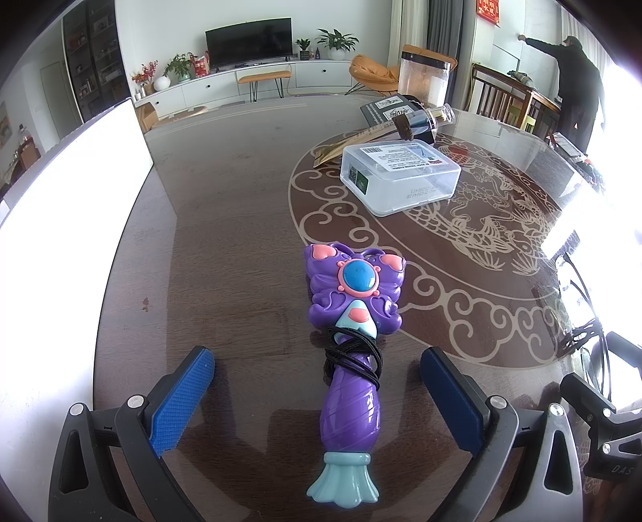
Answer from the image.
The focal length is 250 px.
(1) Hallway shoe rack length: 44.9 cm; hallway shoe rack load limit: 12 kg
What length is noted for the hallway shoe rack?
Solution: The hallway shoe rack is noted as 44.9 cm long.
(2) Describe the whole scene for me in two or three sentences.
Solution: A glossy brown table with an ornate circular pattern fills most of the view, holding a few containers and a colourful toy between two blue-padded gripper jaws. Behind it is a bright living room with a TV on a white cabinet, plants and a tan chair. A person in dark clothes stands at the upper right.
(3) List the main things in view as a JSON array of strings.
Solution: ["purple toy wand", "clear plastic box", "clear jar with tan lid", "black cable", "gripper jaws", "patterned table", "TV", "white cabinet", "potted plants", "tan chair", "wooden chair", "person in dark clothes"]
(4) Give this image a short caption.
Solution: Gripper over a toy wand on a table
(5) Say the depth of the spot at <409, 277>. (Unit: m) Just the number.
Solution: 0.140
